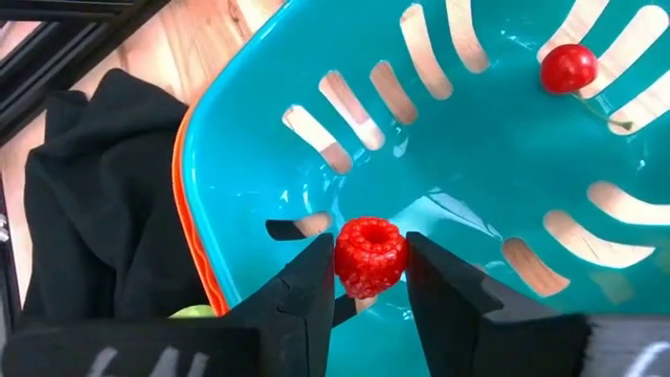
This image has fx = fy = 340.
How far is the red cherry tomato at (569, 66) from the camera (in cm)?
17.3
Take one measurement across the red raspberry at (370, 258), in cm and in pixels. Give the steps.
Physical span ≈ 2.6 cm
Edge pixels: (370, 217), (370, 297)
Span in pixels = 297 - 217 = 80 px
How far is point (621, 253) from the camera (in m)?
0.167
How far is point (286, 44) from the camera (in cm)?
14.6
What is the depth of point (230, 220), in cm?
15.8
